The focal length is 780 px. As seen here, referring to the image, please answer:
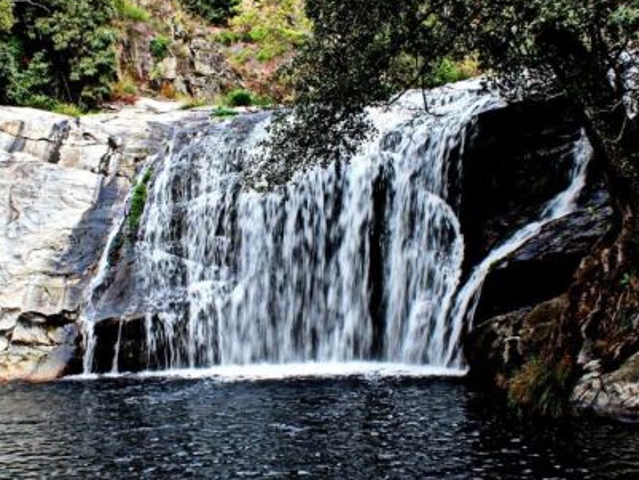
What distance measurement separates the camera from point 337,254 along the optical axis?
65.0 feet

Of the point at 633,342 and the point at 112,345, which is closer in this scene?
the point at 633,342

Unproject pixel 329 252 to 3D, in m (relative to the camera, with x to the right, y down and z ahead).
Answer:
(0.23, 0.33, 19.91)

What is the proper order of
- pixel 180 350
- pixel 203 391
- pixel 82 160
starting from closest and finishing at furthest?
pixel 203 391, pixel 180 350, pixel 82 160

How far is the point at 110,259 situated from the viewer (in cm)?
2128

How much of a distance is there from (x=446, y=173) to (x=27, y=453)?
39.8 feet

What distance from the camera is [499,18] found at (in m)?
10.3

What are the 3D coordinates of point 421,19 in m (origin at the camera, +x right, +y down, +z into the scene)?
(1.59, -3.47, 12.47)

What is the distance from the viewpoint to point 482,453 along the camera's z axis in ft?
30.8

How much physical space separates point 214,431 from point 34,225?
1300 centimetres

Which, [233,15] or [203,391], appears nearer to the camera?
[203,391]

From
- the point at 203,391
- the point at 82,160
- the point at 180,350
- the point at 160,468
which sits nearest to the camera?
the point at 160,468

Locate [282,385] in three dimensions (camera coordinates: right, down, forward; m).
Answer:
(-0.72, 2.84, 15.14)

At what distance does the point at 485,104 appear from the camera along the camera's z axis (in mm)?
18891

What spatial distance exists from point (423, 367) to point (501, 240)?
11.1ft

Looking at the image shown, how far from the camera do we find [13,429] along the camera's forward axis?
11862mm

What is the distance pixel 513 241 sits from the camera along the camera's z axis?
17.3m

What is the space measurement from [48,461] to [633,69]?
42.1 feet

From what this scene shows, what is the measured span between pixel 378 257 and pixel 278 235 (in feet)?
9.08

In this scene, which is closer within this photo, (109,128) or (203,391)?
(203,391)

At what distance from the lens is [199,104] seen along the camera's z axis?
32.0 metres

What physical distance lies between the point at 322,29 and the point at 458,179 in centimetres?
641

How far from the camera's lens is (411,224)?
19.2 meters
